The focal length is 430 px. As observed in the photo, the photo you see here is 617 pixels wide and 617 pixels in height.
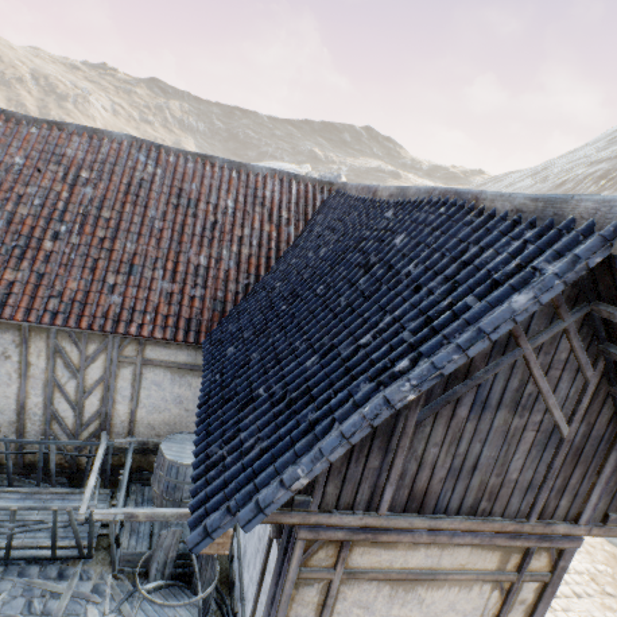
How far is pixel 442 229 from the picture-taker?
4.58 metres

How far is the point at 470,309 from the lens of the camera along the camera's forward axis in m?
3.35

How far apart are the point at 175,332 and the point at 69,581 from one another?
3.79 metres

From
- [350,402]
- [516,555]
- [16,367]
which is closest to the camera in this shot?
[350,402]

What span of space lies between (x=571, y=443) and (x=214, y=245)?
250 inches

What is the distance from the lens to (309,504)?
3.68m

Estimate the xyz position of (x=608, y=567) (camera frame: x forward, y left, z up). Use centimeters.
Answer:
(868, -586, -509)

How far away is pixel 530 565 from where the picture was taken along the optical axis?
4.52 meters

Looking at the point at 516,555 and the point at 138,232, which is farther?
the point at 138,232

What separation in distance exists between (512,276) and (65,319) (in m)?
6.39

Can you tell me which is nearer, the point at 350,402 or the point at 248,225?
the point at 350,402

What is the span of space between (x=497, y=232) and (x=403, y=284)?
94 centimetres

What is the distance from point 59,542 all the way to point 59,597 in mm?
787

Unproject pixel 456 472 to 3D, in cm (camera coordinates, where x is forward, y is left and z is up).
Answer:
(397, -134, -149)

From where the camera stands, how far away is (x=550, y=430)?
13.3 ft

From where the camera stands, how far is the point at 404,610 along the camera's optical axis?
4355 millimetres

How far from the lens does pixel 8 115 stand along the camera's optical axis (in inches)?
320

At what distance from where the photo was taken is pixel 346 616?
422 centimetres

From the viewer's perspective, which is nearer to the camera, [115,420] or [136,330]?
[136,330]

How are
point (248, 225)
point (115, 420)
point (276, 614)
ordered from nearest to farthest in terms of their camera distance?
point (276, 614)
point (115, 420)
point (248, 225)

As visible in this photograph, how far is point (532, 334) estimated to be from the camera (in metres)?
3.69

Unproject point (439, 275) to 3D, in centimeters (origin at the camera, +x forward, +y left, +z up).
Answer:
(405, -121, 31)

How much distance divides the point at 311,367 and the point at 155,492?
177 inches
